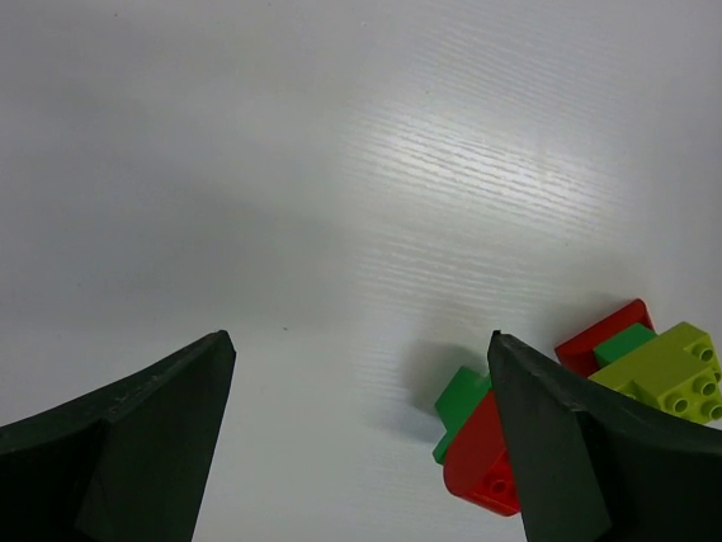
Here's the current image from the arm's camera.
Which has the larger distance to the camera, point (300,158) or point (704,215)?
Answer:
Point (704,215)
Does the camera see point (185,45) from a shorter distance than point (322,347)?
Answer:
Yes
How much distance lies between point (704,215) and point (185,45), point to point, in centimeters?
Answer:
Roughly 30.5 cm
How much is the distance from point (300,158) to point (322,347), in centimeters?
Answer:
Roughly 10.5 cm
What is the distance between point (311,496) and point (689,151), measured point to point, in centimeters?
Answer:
Roughly 30.9 cm
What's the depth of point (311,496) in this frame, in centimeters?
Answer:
Roughly 31.1 cm
